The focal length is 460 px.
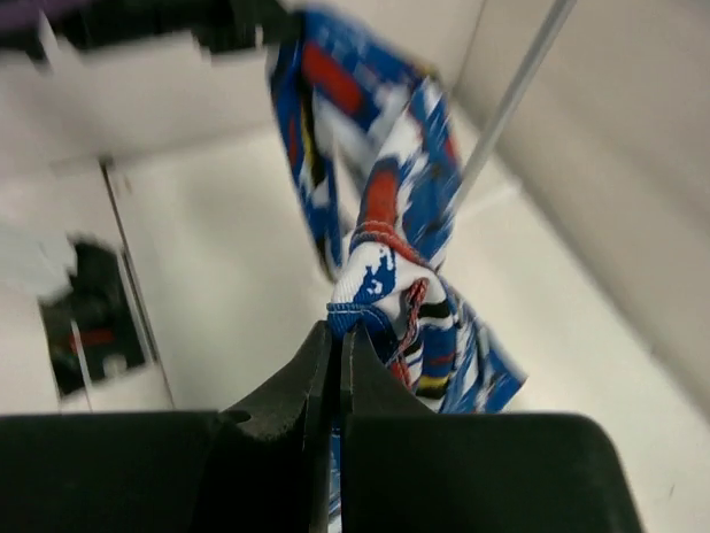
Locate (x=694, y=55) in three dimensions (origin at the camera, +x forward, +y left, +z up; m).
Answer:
(0.577, -0.437, 0.271)

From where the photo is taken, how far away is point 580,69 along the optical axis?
0.74m

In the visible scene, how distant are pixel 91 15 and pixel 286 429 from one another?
12.60 inches

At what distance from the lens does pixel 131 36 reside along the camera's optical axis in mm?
304

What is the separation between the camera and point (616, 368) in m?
0.68

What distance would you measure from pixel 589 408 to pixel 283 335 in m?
0.45

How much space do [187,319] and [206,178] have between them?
0.25 m

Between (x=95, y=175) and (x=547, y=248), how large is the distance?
75.6 cm

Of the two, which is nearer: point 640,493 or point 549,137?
point 640,493

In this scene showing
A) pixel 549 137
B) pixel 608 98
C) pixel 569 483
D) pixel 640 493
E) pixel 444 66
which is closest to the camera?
pixel 569 483

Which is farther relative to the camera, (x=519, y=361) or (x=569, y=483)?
(x=519, y=361)

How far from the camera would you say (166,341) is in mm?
621

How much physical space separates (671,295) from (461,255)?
0.33 meters

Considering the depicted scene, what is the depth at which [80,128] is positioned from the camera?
0.74 m

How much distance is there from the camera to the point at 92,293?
0.55m

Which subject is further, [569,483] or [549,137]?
[549,137]

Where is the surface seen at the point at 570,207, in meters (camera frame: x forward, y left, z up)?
(0.817, -0.390, 0.107)

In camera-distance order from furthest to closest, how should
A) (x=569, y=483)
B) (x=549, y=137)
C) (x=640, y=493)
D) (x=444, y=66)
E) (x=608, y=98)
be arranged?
(x=444, y=66), (x=549, y=137), (x=608, y=98), (x=640, y=493), (x=569, y=483)

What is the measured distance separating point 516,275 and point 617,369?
0.20 metres

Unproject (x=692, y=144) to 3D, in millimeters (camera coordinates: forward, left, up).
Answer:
(610, -460, 167)

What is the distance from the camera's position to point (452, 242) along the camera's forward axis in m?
0.75

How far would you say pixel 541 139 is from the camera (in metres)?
0.86

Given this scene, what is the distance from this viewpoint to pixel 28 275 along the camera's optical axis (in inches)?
19.46
